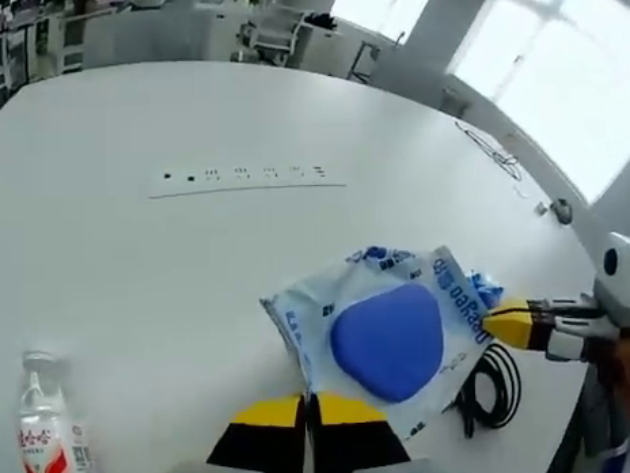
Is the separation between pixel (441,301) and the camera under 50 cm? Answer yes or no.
yes

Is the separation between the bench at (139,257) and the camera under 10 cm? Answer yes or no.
no

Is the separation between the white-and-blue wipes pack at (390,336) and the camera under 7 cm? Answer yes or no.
no

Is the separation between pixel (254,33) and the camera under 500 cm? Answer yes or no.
yes

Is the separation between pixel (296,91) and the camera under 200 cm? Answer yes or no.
yes

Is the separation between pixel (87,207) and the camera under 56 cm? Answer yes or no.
yes

